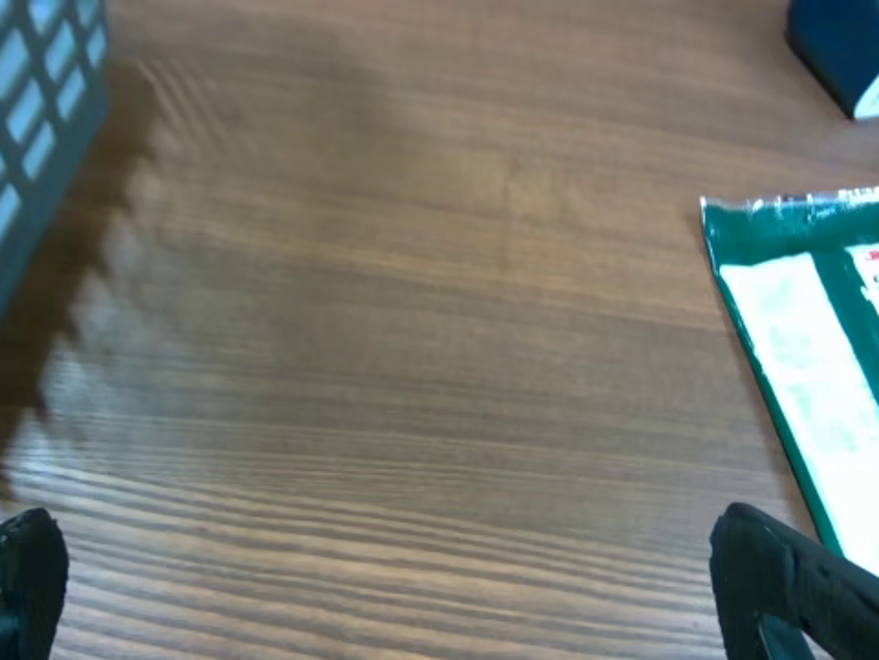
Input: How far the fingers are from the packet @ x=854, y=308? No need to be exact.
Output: About 34 centimetres.
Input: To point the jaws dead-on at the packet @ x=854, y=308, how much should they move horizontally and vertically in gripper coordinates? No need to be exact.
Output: Right 25 centimetres, down 6 centimetres.
